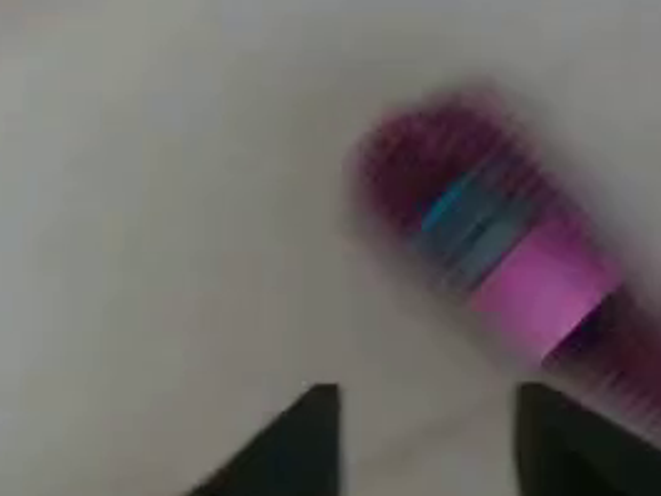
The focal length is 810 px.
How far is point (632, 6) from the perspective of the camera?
0.132 metres

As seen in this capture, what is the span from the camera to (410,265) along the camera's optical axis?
14.0 centimetres

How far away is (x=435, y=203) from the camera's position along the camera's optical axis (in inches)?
5.18

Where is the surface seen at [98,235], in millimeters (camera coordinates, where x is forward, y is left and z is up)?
(140, 40, 2)

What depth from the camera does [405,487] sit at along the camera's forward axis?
5.84 inches

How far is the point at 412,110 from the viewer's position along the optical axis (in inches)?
5.32

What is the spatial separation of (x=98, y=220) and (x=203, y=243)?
0.72 inches

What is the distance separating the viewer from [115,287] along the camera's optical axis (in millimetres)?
142

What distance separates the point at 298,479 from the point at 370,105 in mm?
76

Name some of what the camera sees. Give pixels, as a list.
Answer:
- magenta braided cable (480, 238)

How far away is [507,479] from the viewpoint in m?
0.148

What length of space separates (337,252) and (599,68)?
0.054 meters

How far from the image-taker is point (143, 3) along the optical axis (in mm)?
133

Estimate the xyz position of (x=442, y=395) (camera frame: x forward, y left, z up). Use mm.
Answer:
(145, -20, -27)
